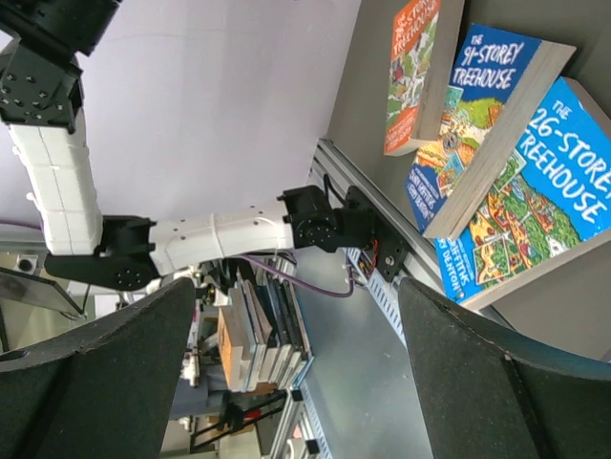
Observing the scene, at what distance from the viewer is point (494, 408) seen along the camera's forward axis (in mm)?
76

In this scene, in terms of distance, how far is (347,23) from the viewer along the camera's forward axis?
2.336ft

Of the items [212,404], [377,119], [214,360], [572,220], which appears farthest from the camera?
[214,360]

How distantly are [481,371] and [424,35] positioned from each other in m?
0.46

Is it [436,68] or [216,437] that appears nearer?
[436,68]

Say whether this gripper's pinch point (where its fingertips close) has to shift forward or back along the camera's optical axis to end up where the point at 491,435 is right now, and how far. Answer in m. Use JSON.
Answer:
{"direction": "back", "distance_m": 0.072}

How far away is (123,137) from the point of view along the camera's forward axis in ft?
2.35

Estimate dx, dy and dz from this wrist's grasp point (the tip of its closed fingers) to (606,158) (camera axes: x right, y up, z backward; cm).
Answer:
(22.3, 7.4, -12.0)

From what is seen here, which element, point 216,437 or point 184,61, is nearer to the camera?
point 184,61

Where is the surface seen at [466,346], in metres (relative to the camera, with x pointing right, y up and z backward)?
(0.038, -0.027, -0.089)

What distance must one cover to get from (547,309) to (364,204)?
13.14 inches

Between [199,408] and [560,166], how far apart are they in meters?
2.98

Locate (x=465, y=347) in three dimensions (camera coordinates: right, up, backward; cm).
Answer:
(3.8, -2.7, -8.9)

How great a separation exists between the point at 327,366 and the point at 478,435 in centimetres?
68.9

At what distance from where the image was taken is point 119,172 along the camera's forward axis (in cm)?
75.4

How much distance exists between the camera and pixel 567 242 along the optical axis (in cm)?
29.0

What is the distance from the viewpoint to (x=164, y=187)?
0.80m

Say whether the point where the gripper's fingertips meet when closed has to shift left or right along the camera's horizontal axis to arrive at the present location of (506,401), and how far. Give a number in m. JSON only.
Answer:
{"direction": "right", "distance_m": 0.043}

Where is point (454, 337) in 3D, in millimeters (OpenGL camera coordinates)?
(38, -27, -95)

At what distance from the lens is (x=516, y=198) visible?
33.9 cm

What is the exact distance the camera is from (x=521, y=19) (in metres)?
0.36

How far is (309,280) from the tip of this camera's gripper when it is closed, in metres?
0.70

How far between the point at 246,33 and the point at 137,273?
0.47 meters

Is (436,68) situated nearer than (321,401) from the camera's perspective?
Yes

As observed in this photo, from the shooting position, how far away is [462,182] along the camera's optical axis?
358 mm

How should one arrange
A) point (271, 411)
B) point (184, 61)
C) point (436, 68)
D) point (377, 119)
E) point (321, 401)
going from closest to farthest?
point (436, 68), point (377, 119), point (184, 61), point (321, 401), point (271, 411)

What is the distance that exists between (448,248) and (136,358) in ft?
1.24
